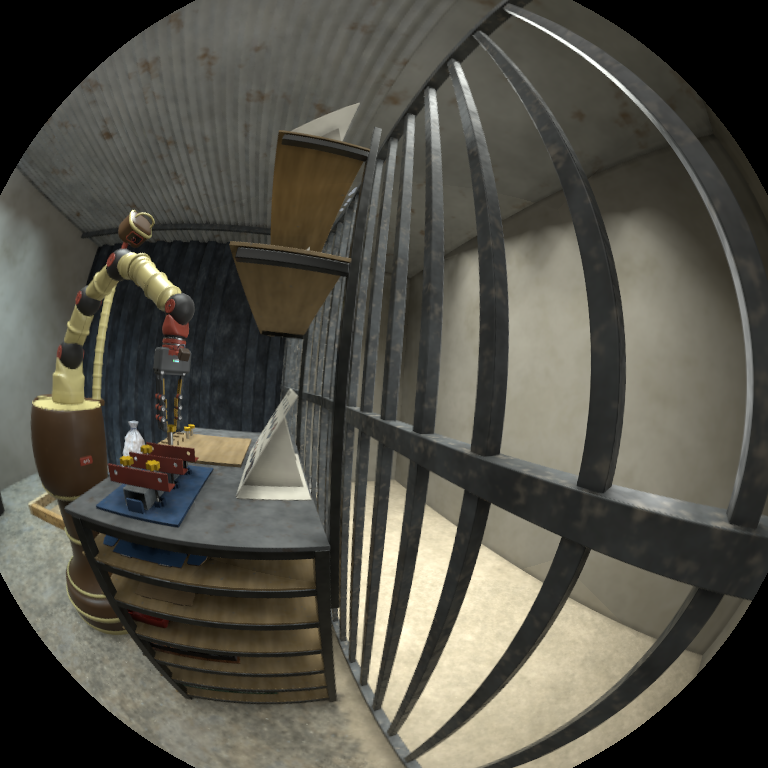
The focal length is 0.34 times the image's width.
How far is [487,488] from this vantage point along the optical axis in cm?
21.5

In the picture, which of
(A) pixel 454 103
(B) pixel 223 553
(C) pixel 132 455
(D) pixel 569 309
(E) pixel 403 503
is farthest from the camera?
(E) pixel 403 503

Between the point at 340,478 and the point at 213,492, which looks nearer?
the point at 340,478

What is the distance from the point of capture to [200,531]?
1.123 ft

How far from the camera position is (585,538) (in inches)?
4.58

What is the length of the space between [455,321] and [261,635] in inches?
96.19

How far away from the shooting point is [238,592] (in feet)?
1.086

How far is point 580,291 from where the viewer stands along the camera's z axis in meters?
1.122

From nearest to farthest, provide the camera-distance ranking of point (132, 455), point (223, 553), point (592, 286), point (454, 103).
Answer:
point (592, 286), point (223, 553), point (132, 455), point (454, 103)

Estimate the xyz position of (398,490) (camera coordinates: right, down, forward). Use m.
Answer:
(0.165, 1.212, 2.762)

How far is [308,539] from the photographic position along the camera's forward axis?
0.414m

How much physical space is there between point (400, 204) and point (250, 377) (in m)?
2.352

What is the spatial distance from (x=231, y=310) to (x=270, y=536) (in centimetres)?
255.6

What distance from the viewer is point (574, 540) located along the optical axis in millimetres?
124

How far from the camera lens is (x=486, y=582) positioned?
1.176 meters

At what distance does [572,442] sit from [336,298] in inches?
56.57

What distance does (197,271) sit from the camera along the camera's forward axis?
2.087 m

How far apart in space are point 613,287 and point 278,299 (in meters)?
0.694

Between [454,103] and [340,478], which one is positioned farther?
[454,103]

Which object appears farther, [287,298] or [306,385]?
[306,385]

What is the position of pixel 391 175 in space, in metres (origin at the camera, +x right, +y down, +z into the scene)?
(0.022, -0.622, 0.593)

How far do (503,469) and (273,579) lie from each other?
50.4cm

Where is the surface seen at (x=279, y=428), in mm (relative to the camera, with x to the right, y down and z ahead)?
(-275, 117, 634)
